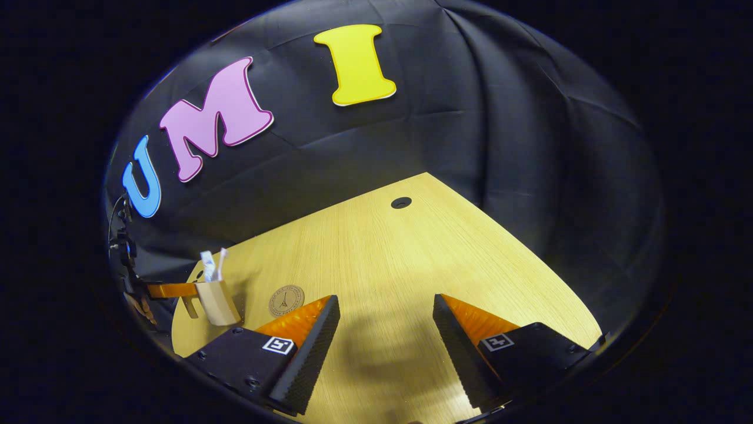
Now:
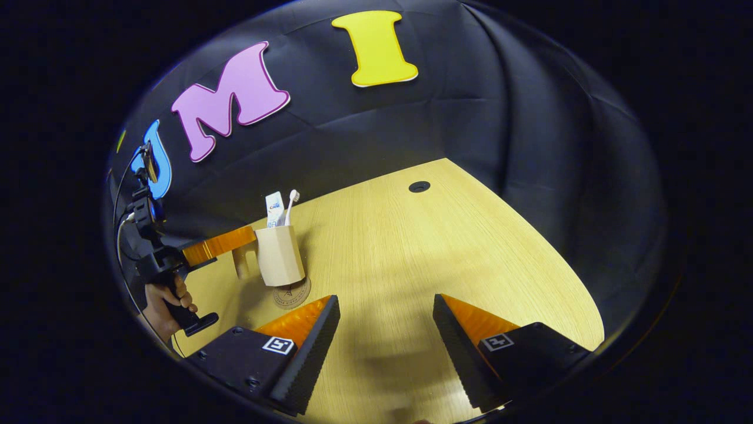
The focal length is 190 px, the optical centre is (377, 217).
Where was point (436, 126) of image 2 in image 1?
[415, 142]
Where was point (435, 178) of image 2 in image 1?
[416, 193]
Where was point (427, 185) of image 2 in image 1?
[408, 200]
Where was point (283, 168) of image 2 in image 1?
[269, 189]
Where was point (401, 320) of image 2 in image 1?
[391, 329]
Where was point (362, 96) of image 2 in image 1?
[342, 115]
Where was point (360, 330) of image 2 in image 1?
[355, 339]
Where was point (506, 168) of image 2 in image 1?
[485, 178]
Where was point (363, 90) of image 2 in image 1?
[343, 109]
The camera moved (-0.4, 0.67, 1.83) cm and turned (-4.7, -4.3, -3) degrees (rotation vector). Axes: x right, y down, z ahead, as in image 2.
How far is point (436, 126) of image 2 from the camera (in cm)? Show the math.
Match in image 1: (415, 142)
Lens distortion: too large to triangulate
Depth ≈ 46.0 cm
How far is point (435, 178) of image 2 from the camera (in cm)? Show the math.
Match in image 1: (416, 193)
Lens distortion: too large to triangulate
Depth ≈ 46.2 cm
